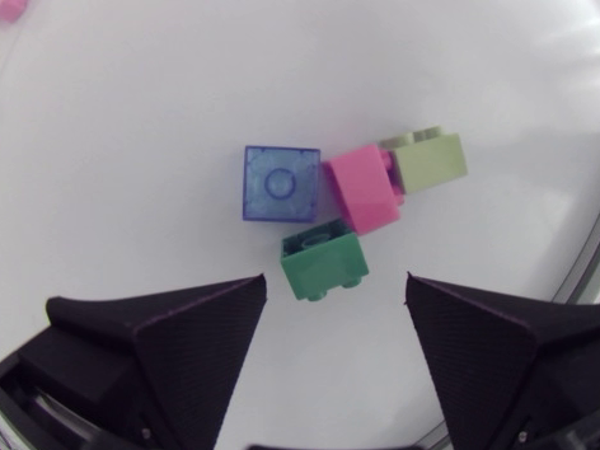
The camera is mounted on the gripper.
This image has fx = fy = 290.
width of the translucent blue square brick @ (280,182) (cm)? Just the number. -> 3.0
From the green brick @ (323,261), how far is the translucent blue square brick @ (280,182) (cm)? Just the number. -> 3.6
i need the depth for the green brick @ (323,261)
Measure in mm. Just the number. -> 111
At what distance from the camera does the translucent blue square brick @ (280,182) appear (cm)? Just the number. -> 11.6
